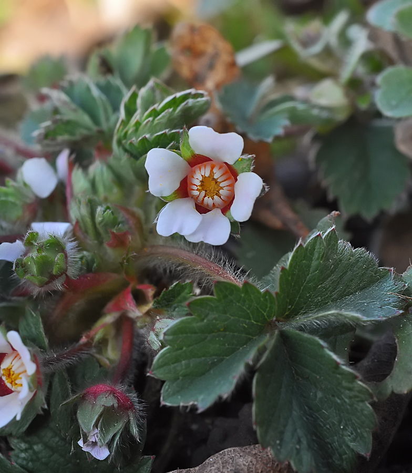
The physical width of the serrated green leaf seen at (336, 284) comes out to 13 mm.
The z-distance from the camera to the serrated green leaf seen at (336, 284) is 79 mm.
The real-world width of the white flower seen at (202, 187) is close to 12 mm.
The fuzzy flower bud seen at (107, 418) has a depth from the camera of 77 mm.
